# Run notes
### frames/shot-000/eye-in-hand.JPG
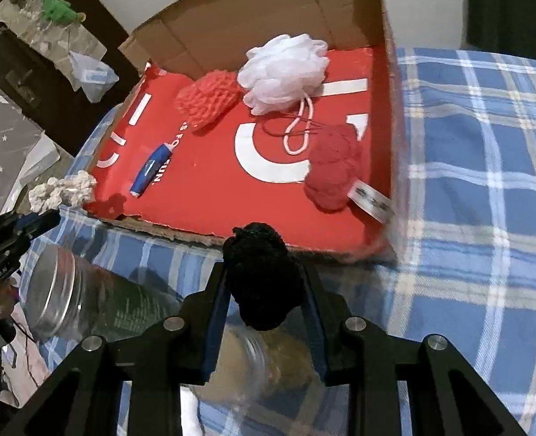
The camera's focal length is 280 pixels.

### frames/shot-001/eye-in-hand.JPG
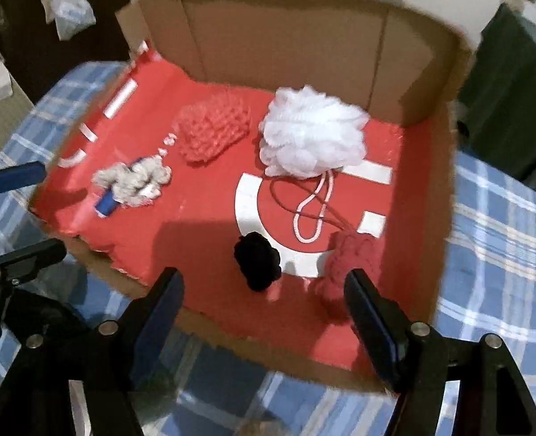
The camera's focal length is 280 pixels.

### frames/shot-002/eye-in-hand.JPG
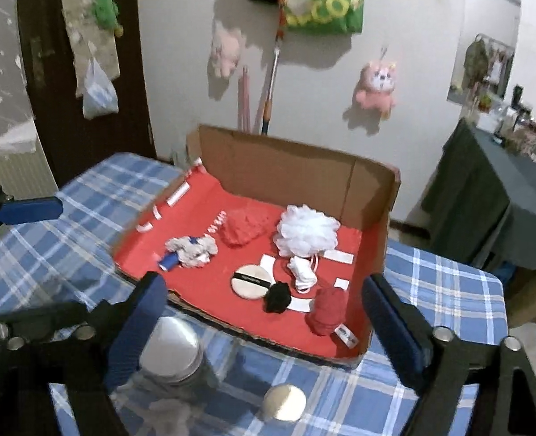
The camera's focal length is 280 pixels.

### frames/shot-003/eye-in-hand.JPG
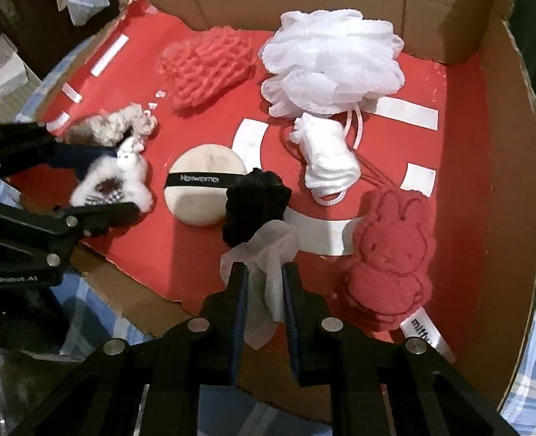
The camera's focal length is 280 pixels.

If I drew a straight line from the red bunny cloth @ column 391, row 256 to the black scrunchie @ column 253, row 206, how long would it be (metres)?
0.068
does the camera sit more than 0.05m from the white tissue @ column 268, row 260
Yes
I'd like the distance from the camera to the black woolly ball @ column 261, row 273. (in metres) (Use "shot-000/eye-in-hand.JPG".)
0.104
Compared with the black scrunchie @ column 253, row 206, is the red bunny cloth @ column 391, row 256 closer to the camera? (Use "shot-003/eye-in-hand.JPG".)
Yes
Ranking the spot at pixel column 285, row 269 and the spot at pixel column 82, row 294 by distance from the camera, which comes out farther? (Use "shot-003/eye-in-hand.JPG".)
spot at pixel column 82, row 294
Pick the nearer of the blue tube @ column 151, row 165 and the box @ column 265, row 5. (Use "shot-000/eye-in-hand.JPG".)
box
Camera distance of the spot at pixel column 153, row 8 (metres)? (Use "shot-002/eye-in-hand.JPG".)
1.188
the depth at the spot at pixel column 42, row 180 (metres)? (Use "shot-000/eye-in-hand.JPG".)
0.974
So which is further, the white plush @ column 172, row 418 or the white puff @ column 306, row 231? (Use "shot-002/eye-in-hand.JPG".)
white puff
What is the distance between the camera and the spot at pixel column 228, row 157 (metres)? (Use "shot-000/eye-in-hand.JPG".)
0.278
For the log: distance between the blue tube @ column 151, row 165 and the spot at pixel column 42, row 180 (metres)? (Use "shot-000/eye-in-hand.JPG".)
1.131
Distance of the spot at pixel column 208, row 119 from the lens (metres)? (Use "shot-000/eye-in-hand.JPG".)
0.292
